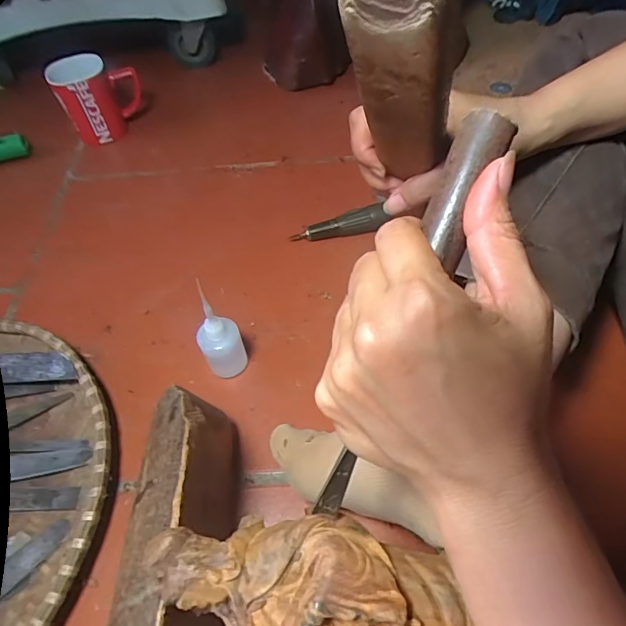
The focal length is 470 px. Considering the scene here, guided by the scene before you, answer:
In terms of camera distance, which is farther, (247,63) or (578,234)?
(247,63)

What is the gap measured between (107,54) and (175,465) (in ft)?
2.489

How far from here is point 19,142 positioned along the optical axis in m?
0.655

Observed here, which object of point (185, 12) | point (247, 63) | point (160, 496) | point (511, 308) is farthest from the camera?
point (247, 63)

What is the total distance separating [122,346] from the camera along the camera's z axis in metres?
0.467

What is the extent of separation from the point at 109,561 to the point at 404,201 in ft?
1.121

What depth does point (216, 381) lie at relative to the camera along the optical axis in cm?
43.5

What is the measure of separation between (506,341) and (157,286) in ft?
1.406

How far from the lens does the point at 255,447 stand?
0.396m

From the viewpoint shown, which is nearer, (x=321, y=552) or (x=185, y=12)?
(x=321, y=552)

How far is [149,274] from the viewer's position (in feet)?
1.742

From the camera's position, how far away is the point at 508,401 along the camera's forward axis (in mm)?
162

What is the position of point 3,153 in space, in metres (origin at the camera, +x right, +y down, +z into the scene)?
(-0.434, -0.224, 0.657)

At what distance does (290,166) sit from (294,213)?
0.093 metres

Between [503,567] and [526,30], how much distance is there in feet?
2.807

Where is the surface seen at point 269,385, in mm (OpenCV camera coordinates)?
(-40, 67, 432)

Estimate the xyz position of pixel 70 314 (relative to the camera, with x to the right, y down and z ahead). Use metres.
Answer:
(-0.258, 0.002, 0.498)

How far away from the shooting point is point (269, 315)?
479 millimetres

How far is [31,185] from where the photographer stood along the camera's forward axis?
2.048ft

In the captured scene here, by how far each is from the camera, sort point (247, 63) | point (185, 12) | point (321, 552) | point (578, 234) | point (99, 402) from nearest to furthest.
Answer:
point (321, 552) → point (578, 234) → point (99, 402) → point (185, 12) → point (247, 63)

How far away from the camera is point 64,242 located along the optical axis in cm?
57.3

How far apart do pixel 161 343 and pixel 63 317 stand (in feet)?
0.386

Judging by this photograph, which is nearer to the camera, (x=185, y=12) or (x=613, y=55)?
(x=613, y=55)
